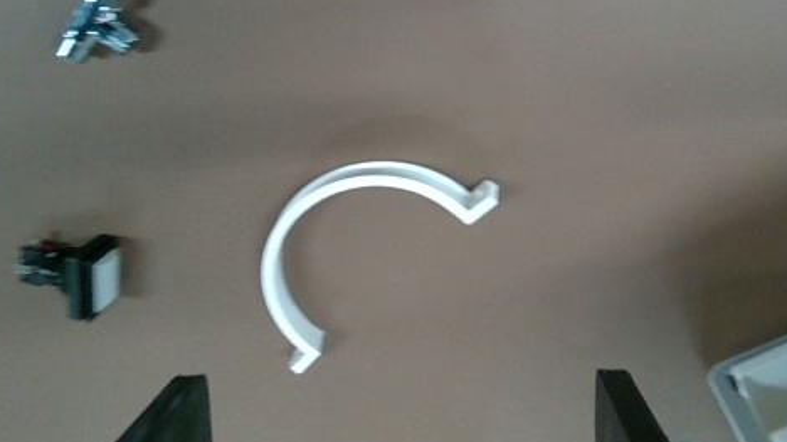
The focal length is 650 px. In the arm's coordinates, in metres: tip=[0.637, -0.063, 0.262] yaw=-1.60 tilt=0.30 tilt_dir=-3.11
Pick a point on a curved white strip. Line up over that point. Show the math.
Curved white strip: at (466, 205)
Where the gripper would land: (421, 74)
Error right in the picture: about 0.027 m
Error up in the picture: about -0.085 m
Picture right, in the arm's axes = (cos(yaw), sin(yaw)) = (cos(-1.60), sin(-1.60)) = (-0.029, -1.000)
Picture up, in the arm's axes = (-sin(yaw), cos(yaw)) = (1.000, -0.029)
Move = error right * picture right + error up * picture up = 0.027 * (-0.029, -1.000) + (-0.085) * (1.000, -0.029) = (-0.086, -0.025) m
Target = tip + move = (0.637, -0.063) + (-0.086, -0.025) = (0.551, -0.088) m
Length of the move = sqrt((-0.086)^2 + (-0.025)^2) = 0.090 m
Lined up before the move (within 0.02 m)? 0.090 >= 0.02, so no
